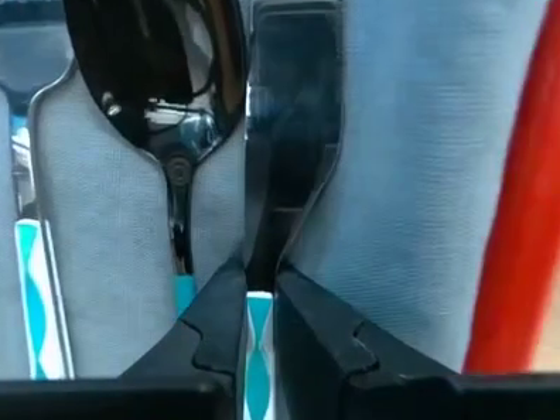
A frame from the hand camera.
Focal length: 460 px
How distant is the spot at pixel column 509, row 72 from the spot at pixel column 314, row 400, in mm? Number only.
72
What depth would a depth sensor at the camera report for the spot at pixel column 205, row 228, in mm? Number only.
108
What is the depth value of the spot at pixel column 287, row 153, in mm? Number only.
102
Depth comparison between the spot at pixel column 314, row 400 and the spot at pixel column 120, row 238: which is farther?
spot at pixel column 120, row 238
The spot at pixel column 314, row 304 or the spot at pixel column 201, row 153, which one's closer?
spot at pixel column 314, row 304
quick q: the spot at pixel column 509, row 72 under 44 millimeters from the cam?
Nope
